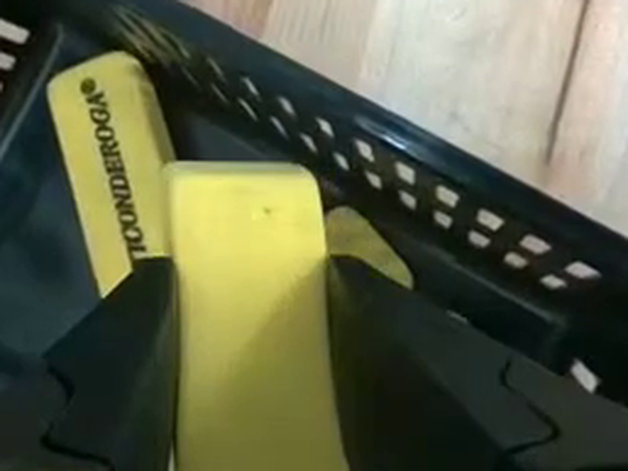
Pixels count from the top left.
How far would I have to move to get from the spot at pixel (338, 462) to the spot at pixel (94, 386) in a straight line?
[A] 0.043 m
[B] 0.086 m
A
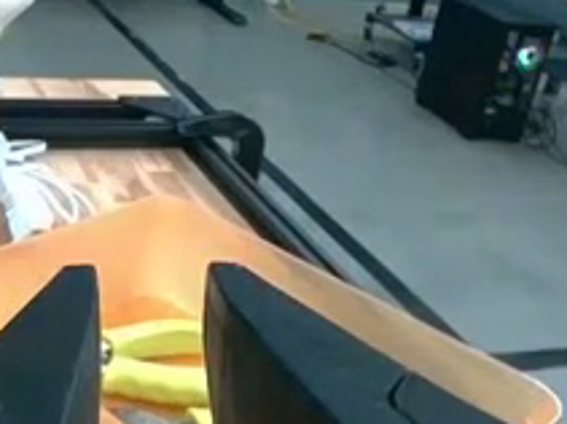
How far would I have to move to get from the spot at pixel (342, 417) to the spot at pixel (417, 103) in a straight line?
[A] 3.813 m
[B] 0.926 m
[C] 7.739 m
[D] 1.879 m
A
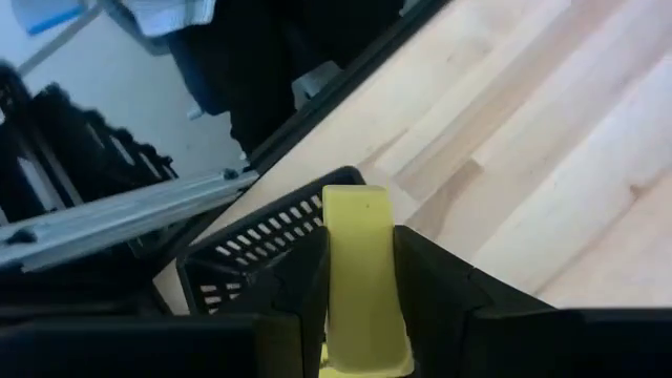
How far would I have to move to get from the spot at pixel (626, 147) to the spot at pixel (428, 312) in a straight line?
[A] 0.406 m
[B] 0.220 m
B
